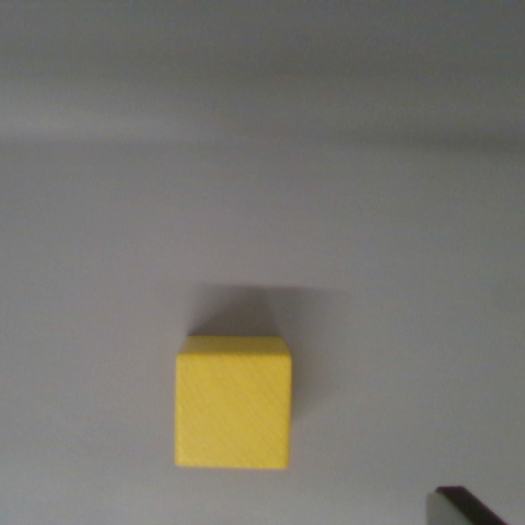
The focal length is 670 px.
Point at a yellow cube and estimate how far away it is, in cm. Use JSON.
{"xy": [233, 380], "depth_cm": 25.6}
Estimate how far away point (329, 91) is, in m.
0.29
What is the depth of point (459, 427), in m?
0.30
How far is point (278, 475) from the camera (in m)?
0.30
